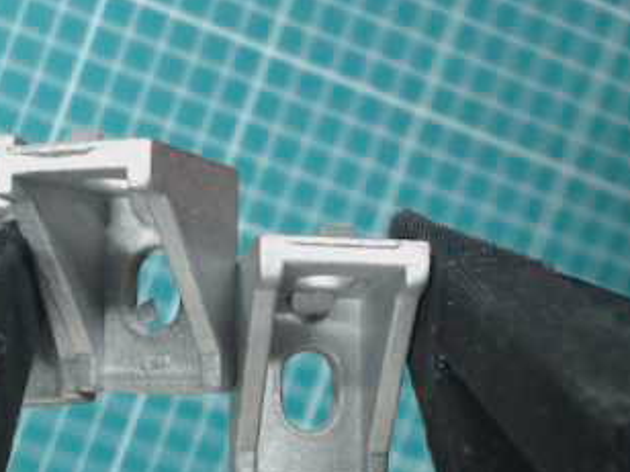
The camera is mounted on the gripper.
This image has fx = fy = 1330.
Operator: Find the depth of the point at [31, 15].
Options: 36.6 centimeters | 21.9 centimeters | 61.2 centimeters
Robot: 36.6 centimeters
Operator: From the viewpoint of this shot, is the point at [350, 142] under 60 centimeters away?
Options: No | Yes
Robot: Yes
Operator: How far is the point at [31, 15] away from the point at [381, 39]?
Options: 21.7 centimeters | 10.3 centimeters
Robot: 10.3 centimeters
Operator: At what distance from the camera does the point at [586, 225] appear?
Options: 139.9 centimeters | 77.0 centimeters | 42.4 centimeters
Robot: 42.4 centimeters
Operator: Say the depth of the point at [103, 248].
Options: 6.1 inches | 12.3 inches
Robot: 6.1 inches
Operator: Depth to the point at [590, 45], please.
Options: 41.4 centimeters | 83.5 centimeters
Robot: 41.4 centimeters
